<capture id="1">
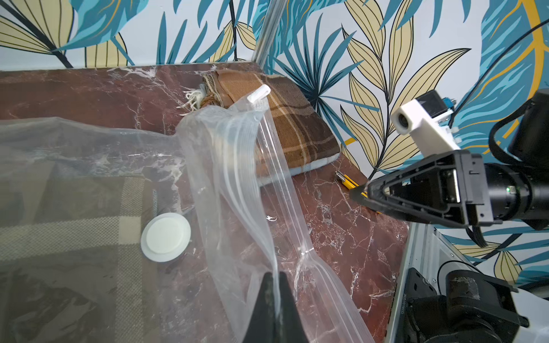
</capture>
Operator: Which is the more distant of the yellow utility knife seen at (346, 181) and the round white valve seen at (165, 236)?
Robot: the yellow utility knife
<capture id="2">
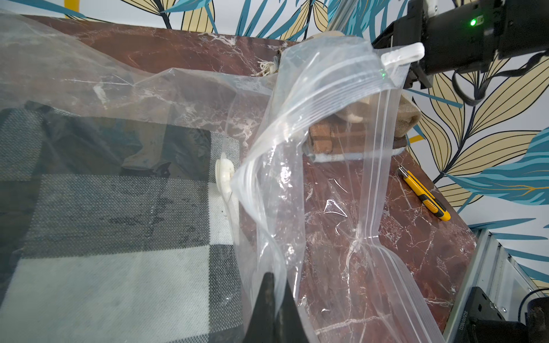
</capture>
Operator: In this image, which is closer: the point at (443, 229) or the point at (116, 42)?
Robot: the point at (116, 42)
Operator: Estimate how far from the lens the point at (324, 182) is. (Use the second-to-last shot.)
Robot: 49.0 cm
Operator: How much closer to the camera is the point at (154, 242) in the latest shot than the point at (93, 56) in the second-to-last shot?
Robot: 18.1 cm
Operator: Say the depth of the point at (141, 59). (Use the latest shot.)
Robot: 33.7 cm
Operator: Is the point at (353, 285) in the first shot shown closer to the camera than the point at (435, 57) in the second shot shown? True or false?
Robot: false
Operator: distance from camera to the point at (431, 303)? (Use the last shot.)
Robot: 33.7 cm
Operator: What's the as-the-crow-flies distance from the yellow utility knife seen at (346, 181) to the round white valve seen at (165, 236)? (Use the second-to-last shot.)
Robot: 42.5 cm
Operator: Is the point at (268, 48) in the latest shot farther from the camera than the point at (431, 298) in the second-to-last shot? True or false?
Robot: true
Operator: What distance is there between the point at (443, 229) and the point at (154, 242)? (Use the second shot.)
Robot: 58.1 cm
